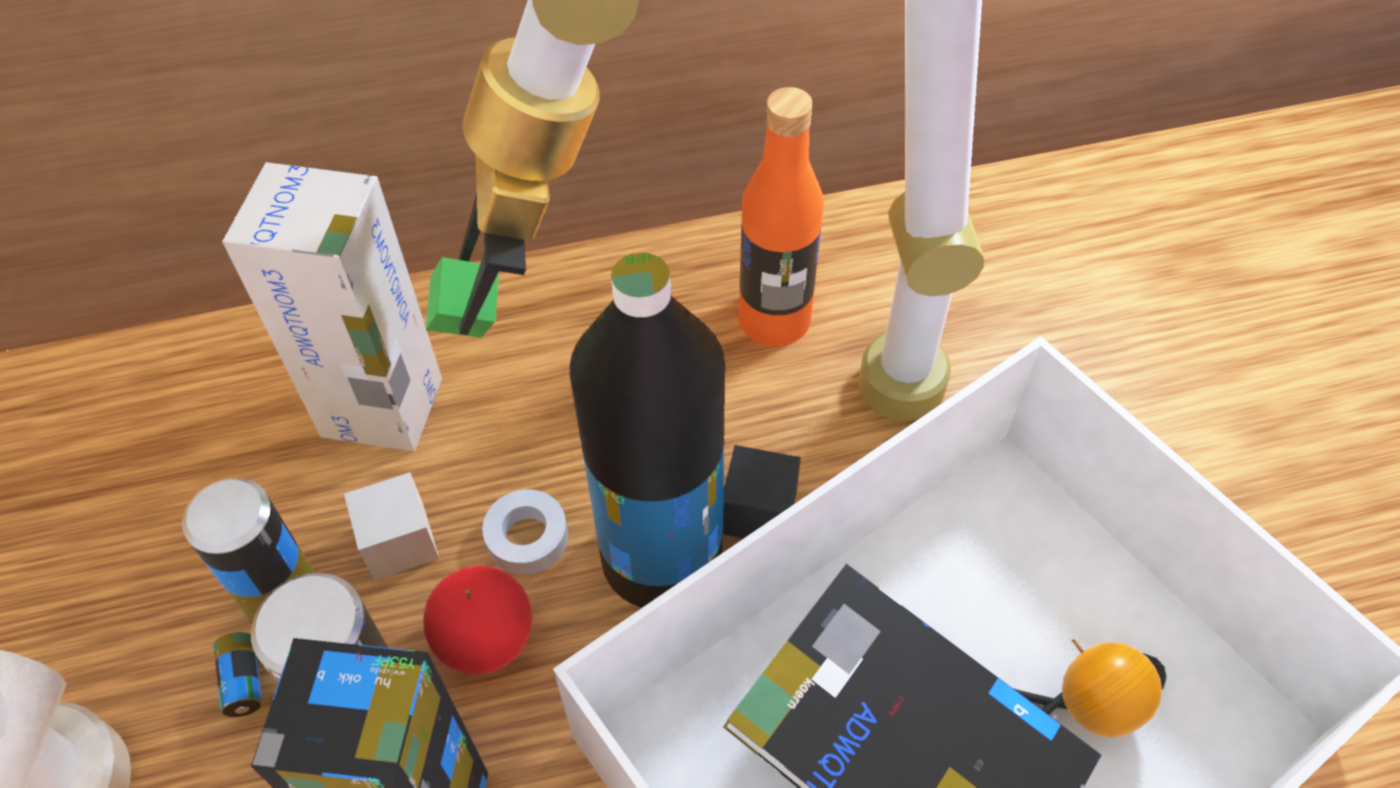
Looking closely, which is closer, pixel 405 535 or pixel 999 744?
pixel 999 744

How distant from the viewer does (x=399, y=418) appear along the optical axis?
873mm

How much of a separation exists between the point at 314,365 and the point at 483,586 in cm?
20.4

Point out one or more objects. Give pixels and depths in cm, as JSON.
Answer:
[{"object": "bottle", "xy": [781, 227], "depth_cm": 85.2}, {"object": "book", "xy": [896, 707], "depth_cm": 70.6}]

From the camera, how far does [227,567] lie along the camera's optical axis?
0.73m

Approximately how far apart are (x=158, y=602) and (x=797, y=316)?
0.52 meters

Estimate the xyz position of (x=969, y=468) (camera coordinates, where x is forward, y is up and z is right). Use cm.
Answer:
(89.5, -5.6, 20.4)

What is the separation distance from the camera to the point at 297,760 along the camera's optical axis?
1.880 ft

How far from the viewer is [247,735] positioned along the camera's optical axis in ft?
2.58

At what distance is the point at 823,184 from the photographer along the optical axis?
1167mm

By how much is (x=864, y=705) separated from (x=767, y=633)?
0.13 m

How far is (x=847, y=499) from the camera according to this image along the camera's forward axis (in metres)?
0.78

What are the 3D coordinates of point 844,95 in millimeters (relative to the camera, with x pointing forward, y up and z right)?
(1078, 271, 131)

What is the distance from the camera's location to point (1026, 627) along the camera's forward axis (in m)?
0.82

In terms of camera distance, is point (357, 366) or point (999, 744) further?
point (357, 366)

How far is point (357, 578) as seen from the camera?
0.85 meters

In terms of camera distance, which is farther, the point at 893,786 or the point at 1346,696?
the point at 1346,696

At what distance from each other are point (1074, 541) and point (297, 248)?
570mm
